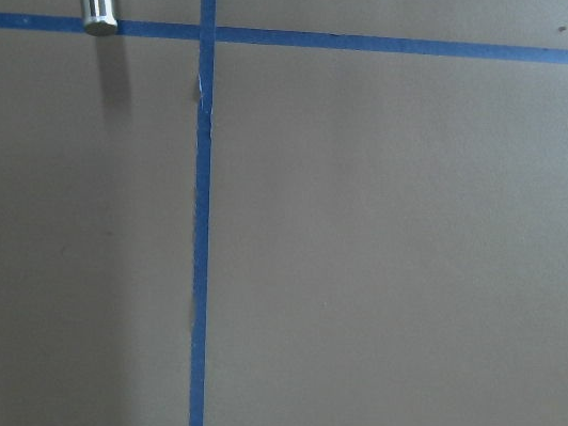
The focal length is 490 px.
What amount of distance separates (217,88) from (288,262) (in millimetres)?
129

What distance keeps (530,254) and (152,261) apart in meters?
0.274

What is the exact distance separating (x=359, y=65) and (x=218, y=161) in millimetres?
119

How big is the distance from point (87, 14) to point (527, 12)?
30.0 centimetres

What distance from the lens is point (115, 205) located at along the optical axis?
329 millimetres

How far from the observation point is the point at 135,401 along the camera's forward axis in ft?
1.107

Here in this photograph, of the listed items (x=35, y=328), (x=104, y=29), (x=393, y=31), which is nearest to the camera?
(x=104, y=29)

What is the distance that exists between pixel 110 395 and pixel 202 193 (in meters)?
0.152

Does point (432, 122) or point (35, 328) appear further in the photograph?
point (432, 122)

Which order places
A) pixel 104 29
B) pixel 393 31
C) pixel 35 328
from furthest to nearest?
pixel 393 31 → pixel 35 328 → pixel 104 29

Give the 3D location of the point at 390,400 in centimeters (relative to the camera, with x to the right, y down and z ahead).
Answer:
(7.7, 13.7, 36.1)

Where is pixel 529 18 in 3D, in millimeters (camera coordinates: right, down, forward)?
(176, -140, 360)

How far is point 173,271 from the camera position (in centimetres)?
33.6

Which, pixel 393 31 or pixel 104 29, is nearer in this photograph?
pixel 104 29

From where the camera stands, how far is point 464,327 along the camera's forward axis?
36.6 centimetres

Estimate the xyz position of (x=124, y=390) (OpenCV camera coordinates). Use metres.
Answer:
(-0.110, 0.122, 0.336)

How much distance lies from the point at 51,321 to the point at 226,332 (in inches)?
4.64

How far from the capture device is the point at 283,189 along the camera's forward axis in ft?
1.126

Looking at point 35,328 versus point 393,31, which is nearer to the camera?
point 35,328

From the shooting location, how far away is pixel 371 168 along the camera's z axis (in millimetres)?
351

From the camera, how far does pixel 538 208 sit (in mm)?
369

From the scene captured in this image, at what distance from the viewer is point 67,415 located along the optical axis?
0.332 metres

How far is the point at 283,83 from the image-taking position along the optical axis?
1.114 feet
